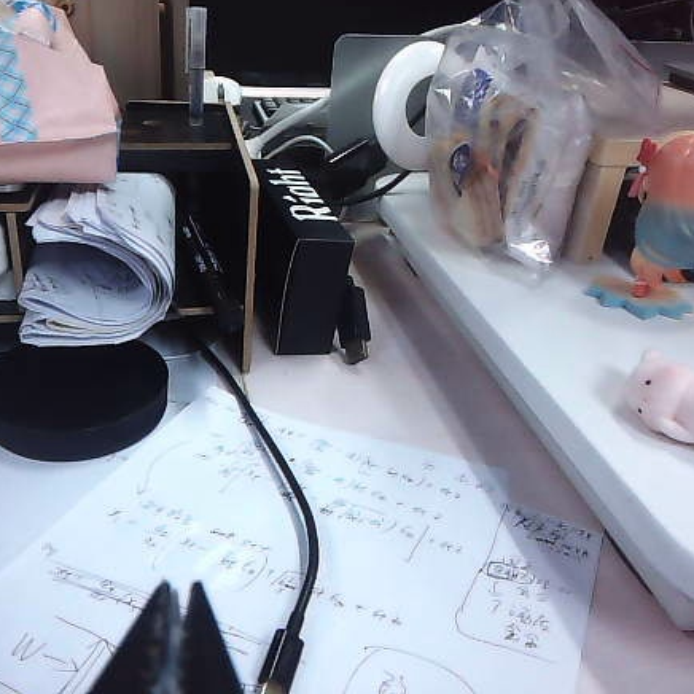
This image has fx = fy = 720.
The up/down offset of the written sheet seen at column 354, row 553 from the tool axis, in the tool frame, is 17.4 cm down.
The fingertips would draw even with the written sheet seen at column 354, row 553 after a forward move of 15.3 cm.
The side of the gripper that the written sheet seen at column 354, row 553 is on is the right.
